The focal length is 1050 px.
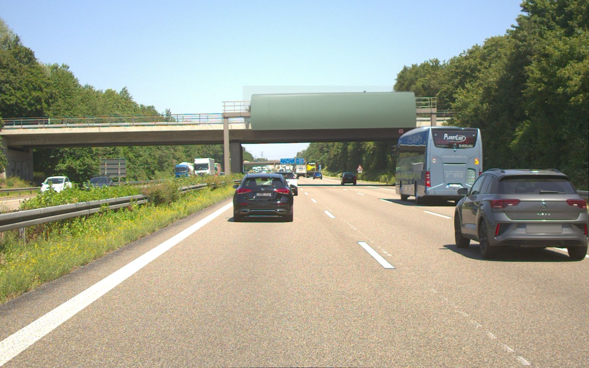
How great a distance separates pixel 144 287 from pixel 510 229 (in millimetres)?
5981

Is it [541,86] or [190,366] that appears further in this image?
[541,86]

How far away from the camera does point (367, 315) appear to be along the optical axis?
11115mm

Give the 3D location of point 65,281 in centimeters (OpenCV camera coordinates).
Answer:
(-316, 140, 1462)

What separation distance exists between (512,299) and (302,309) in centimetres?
273

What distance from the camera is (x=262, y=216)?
96.3ft

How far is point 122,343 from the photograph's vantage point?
934cm

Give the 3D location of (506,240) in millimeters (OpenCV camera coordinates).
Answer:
(3444, 964, 16907)

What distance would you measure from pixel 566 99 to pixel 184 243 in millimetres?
47101

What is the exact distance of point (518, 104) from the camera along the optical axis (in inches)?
3130

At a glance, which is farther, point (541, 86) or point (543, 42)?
point (543, 42)

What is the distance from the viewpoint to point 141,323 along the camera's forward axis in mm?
10465

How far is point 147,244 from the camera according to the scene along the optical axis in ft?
70.1

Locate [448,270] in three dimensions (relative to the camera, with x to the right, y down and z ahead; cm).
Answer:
(244, 139, 1641)

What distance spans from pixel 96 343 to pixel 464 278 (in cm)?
723

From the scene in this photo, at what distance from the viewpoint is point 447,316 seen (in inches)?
439

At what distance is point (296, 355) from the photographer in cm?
872

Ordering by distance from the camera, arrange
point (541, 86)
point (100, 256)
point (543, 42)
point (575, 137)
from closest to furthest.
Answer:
point (100, 256), point (575, 137), point (541, 86), point (543, 42)

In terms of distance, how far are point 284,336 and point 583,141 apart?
53685 mm

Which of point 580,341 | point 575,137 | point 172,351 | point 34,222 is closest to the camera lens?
point 172,351

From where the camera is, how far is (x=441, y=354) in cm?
886

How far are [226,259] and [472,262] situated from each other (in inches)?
164
